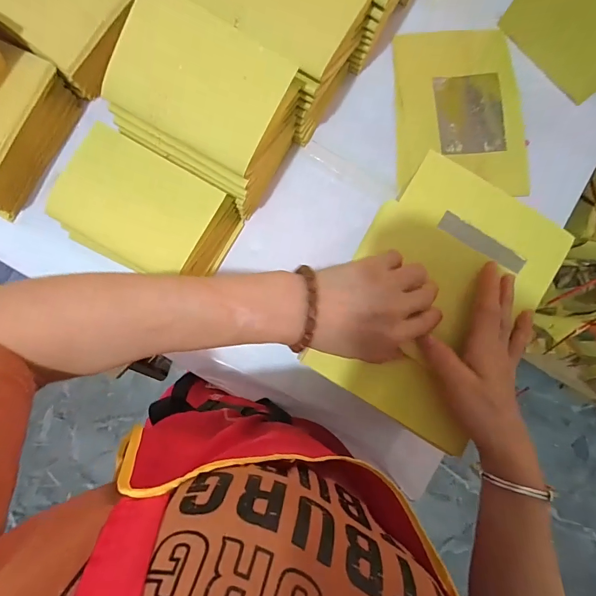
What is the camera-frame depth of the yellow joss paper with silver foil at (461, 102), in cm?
48.2
